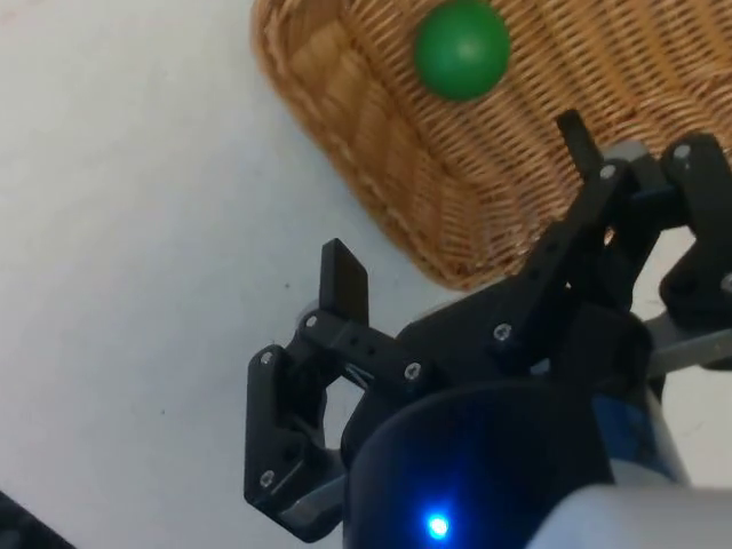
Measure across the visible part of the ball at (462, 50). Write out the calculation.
Actual size ≈ 4.5 cm
Edge pixels: (414, 50), (510, 50)
Apparent size = 510 - 414 = 96 px
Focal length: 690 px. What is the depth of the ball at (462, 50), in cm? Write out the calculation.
Depth = focal length × actual size / apparent size = 690 × 4.5 / 96 = 32.3 cm
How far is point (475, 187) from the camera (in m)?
0.386
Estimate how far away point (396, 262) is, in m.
0.433
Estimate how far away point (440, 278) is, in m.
0.374
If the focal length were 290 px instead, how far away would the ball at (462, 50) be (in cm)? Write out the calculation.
Depth = focal length × actual size / apparent size = 290 × 4.5 / 96 = 13.6 cm
